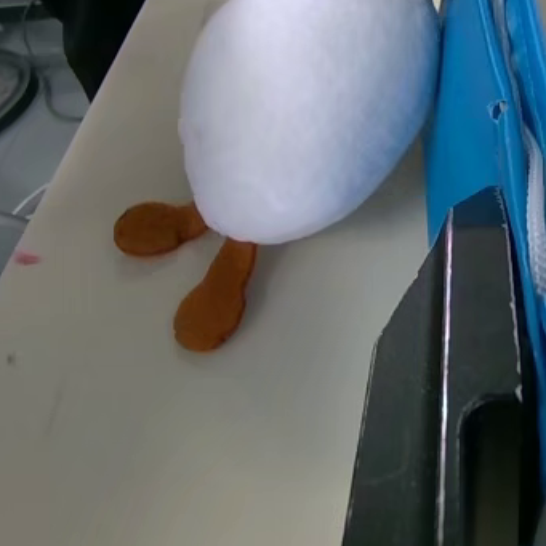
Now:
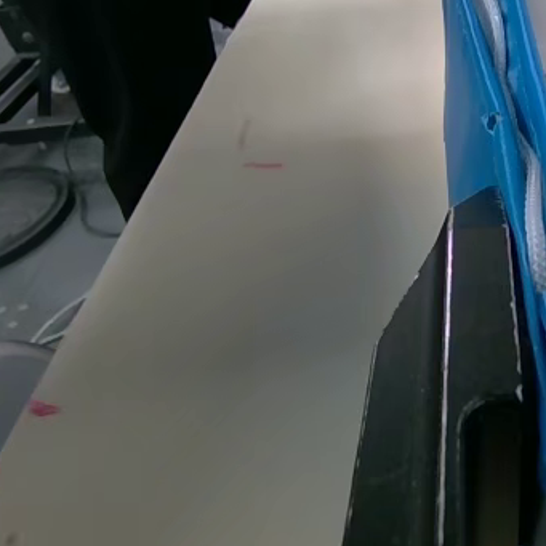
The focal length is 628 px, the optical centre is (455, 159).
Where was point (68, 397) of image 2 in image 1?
[47, 253]
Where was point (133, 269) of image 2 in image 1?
[100, 143]
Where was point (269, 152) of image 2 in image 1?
hidden
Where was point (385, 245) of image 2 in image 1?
hidden
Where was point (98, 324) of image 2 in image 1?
[70, 191]
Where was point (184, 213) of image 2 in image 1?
[147, 92]
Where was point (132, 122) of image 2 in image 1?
[92, 5]
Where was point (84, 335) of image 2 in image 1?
[57, 200]
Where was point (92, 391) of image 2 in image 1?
[68, 248]
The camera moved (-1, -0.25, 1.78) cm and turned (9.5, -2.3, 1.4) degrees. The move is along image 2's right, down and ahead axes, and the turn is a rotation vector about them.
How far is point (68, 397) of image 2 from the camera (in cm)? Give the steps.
Match in image 1: (47, 253)
Lens distortion: too large to triangulate
Depth: about 17.2 cm
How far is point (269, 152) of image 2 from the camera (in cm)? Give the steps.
Match in image 1: hidden, so can't triangulate
Depth: about 26.6 cm
